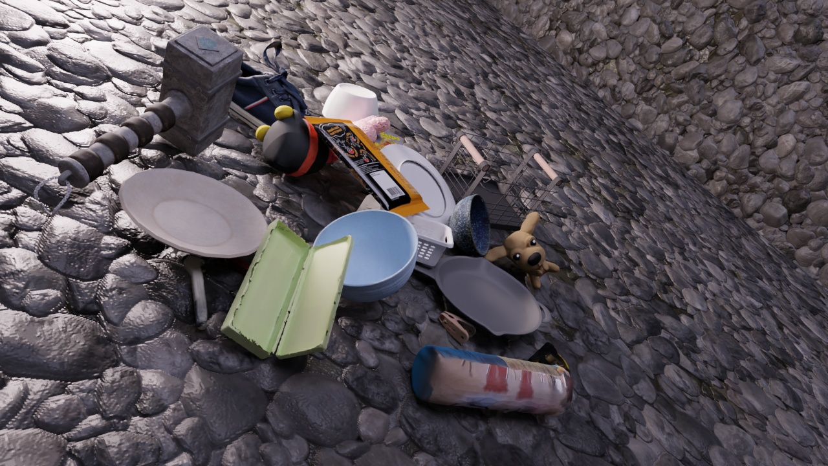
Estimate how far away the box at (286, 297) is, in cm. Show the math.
Endpoints: (294, 232), (259, 358)
Actual size ≈ 16.2 cm
Size in pixels = √((294 - 259)² + (358 - 232)²) = 131 px
Focal length ≈ 590 px
Distance = focal length × actual size / size in pixels = 590 × 16.2 / 131 = 73.0 cm
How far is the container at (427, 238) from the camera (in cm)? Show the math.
Endpoints: (429, 218), (429, 267)
Actual size ≈ 8.0 cm
Size in pixels = 267 - 218 = 49 px
Distance = focal length × actual size / size in pixels = 590 × 8.0 / 49 = 96.3 cm
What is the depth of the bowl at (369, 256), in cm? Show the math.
Endpoints: (313, 242), (418, 242)
Actual size ≈ 14.9 cm
Size in pixels = 418 - 313 = 105 px
Distance = focal length × actual size / size in pixels = 590 × 14.9 / 105 = 83.7 cm
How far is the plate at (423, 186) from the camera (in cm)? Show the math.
Endpoints: (396, 144), (445, 224)
Actual size ≈ 17.6 cm
Size in pixels = √((445 - 396)² + (224 - 144)²) = 94 px
Distance = focal length × actual size / size in pixels = 590 × 17.6 / 94 = 110.5 cm
